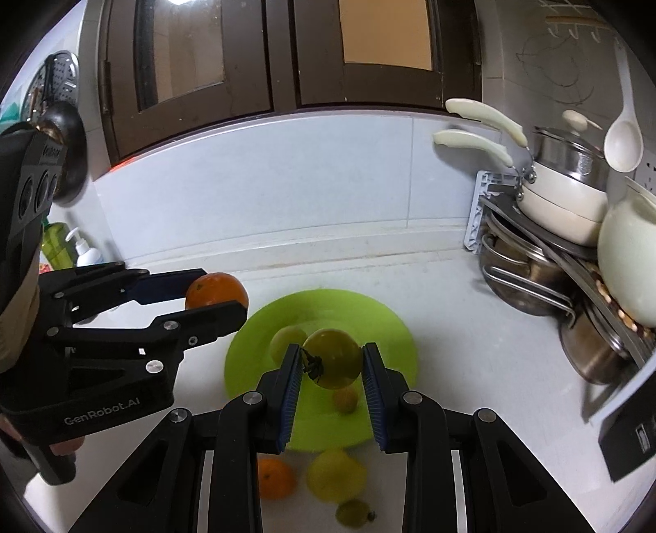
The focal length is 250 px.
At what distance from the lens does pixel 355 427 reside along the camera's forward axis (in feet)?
0.686

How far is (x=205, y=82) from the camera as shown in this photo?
298mm

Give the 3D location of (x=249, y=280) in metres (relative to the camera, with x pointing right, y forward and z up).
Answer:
(-0.142, 0.421, 0.003)

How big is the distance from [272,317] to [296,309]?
0.035 m

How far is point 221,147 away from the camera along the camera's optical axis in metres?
0.318

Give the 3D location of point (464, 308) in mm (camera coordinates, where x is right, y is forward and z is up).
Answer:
(198, 339, -40)

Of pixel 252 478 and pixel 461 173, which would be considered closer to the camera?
pixel 252 478

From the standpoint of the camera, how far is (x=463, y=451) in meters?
0.061

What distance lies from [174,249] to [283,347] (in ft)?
1.069

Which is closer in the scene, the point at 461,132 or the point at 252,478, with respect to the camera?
the point at 252,478

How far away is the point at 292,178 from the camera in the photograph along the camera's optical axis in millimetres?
367

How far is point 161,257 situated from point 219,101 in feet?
1.029

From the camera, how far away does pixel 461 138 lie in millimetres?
292

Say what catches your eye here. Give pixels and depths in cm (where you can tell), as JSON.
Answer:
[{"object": "pale fruit", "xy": [287, 340]}, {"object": "yellow fruit", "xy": [336, 475], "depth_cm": 15.0}, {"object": "soap bottles", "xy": [67, 250]}, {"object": "green plate", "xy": [381, 324], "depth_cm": 30.9}, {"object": "counter", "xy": [471, 348], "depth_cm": 28.3}, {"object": "held green fruit", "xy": [332, 358], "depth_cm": 10.3}]

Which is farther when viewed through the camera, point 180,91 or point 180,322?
point 180,91

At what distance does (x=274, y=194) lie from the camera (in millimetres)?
379

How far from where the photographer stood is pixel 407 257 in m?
0.447

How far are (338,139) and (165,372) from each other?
1.205 feet
